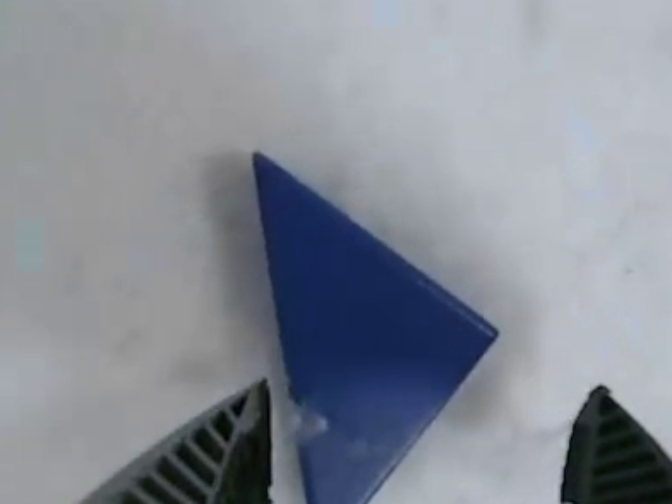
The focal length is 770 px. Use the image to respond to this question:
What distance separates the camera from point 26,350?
118mm

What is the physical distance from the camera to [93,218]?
11.5 cm

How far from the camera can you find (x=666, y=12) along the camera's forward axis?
0.119m

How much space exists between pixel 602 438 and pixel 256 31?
2.91 inches

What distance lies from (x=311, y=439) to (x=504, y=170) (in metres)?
0.051

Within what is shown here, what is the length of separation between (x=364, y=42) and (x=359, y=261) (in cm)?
3.2

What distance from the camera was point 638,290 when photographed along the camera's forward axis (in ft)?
0.416

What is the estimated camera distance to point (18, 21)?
0.109 meters

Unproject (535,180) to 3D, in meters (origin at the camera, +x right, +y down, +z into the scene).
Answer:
(0.031, -0.011, 0.121)

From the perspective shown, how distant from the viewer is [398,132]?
0.118 metres

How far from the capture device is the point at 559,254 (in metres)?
0.124

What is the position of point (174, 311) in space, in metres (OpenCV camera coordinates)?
(-0.025, 0.009, 0.119)

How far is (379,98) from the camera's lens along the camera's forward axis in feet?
0.382

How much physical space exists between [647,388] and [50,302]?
0.097 metres

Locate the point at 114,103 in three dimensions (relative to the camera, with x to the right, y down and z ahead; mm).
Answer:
(-32, -22, 112)

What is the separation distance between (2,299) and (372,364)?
0.186ft

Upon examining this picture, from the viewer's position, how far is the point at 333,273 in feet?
0.370
